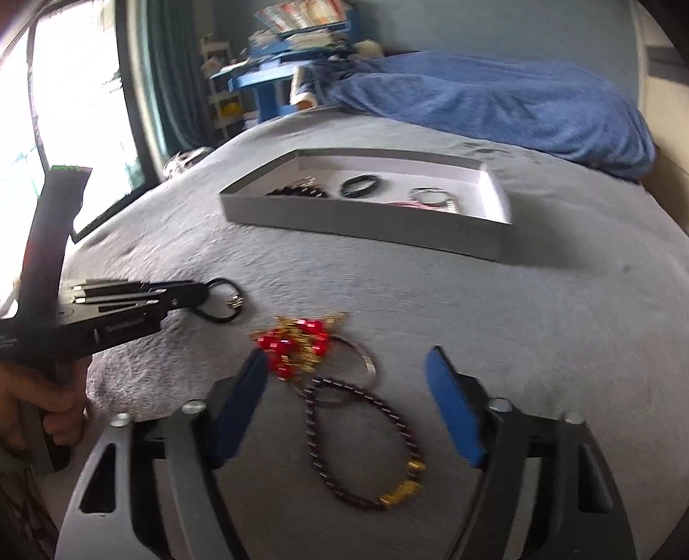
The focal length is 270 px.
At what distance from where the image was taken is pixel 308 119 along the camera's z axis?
2.465 feet

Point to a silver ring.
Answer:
[360,361]

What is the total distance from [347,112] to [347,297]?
3.114 ft

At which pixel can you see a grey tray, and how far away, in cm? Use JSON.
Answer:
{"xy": [360, 215], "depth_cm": 22.7}

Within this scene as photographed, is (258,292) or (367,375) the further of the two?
(258,292)

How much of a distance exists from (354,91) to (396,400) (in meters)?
1.040

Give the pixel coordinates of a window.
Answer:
[60, 140]

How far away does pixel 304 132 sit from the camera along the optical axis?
2.166 feet

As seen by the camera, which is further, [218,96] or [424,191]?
[218,96]

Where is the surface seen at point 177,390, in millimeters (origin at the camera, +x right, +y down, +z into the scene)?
(-105, 69, 137)

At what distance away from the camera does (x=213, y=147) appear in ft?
5.922

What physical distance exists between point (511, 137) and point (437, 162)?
579 millimetres

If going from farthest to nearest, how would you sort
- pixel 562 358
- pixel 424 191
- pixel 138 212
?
pixel 138 212 → pixel 424 191 → pixel 562 358

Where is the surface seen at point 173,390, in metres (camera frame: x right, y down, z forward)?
(-0.108, 0.069, 0.136)

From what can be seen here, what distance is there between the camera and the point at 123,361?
15.0cm

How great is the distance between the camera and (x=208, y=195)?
37.5cm

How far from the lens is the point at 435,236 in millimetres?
216

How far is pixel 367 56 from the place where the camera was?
1.215 m

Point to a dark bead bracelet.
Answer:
(365, 441)

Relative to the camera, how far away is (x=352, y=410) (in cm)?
12.8

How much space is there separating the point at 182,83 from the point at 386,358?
221.2 centimetres
